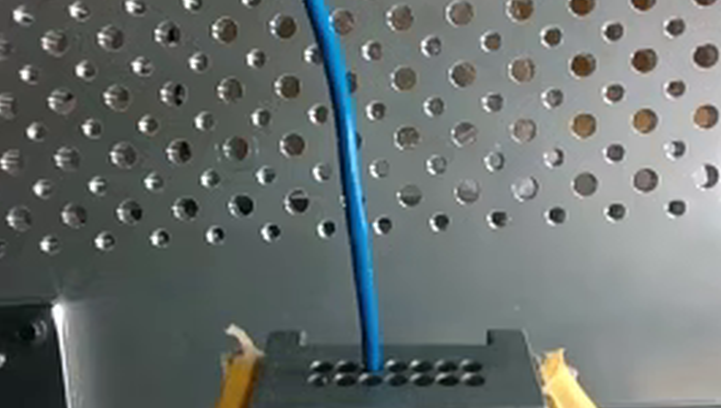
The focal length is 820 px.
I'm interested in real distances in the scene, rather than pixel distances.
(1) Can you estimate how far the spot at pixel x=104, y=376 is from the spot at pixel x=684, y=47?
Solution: The distance of the spot at pixel x=684, y=47 from the spot at pixel x=104, y=376 is about 23.4cm.
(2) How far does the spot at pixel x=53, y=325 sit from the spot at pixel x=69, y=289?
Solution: distance from the spot at pixel x=69, y=289 to the spot at pixel x=53, y=325 is roughly 1.4cm
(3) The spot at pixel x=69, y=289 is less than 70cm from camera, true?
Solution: yes
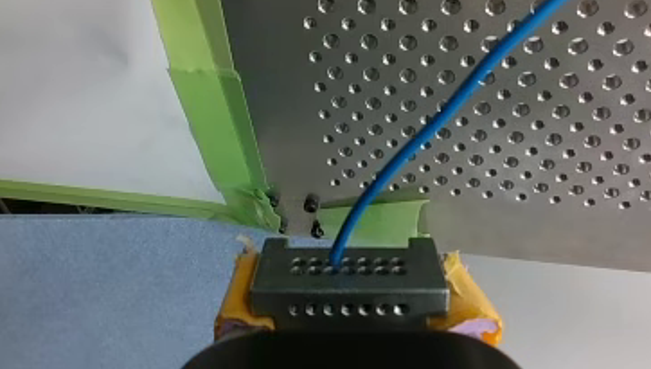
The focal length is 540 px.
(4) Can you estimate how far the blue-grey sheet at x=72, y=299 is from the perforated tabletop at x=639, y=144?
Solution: The distance of the perforated tabletop at x=639, y=144 from the blue-grey sheet at x=72, y=299 is about 50.3cm.
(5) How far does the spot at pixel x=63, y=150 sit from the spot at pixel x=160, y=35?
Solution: distance from the spot at pixel x=160, y=35 to the spot at pixel x=63, y=150 is roughly 16.2cm
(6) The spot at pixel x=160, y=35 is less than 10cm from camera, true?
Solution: no
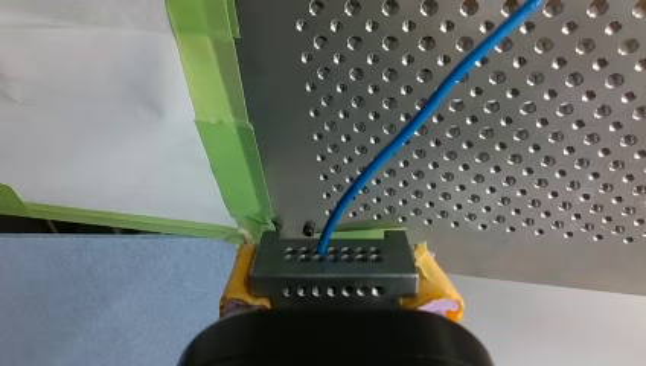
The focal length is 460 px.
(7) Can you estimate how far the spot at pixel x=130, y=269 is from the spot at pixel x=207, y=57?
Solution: The distance of the spot at pixel x=207, y=57 from the spot at pixel x=130, y=269 is about 30.5cm.
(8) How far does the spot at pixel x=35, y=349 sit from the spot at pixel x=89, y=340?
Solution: distance from the spot at pixel x=89, y=340 to the spot at pixel x=35, y=349 is roughly 7.4cm
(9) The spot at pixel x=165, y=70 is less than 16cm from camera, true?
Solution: no
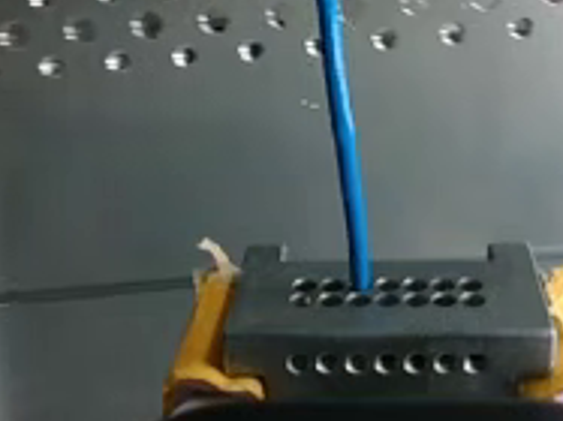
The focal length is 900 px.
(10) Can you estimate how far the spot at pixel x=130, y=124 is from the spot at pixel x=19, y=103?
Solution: The distance of the spot at pixel x=19, y=103 from the spot at pixel x=130, y=124 is about 3.4cm.
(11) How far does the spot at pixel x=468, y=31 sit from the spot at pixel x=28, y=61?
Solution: distance from the spot at pixel x=28, y=61 to the spot at pixel x=468, y=31 is roughly 13.2cm
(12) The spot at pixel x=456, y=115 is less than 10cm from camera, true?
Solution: no
